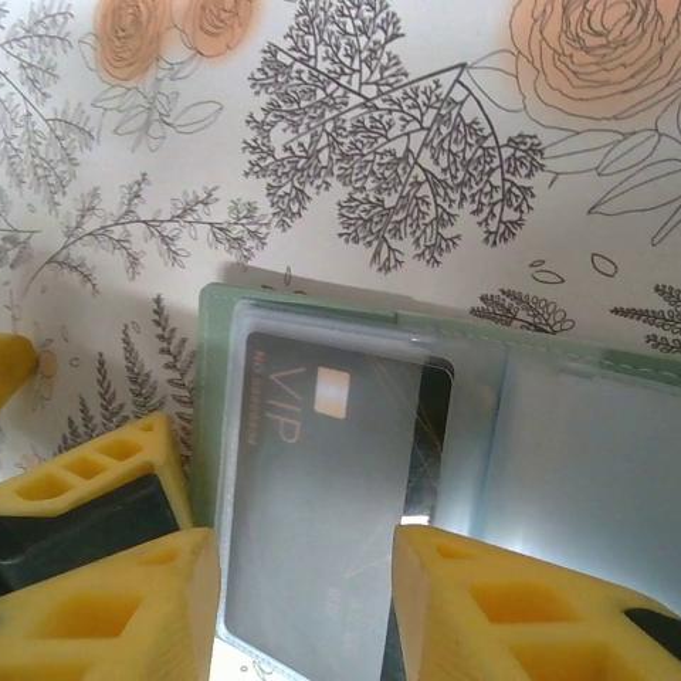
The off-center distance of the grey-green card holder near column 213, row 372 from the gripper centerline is 0.03 m left.
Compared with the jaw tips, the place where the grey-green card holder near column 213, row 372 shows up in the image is higher.
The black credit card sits 0.04 m from the gripper's fingertips.
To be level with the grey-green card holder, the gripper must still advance 0.08 m.
